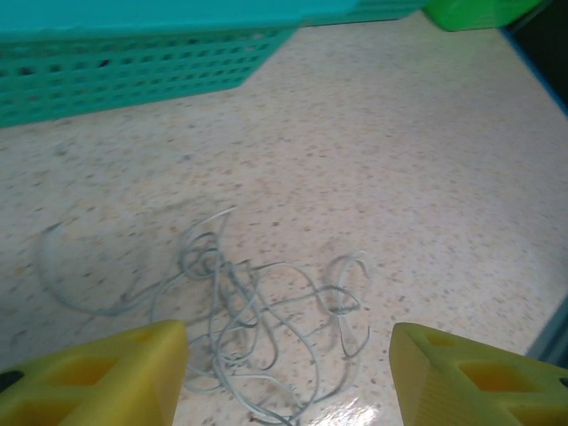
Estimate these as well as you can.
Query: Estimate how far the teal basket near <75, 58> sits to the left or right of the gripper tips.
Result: left by 4 in
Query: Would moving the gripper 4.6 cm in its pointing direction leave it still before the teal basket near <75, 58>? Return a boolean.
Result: true
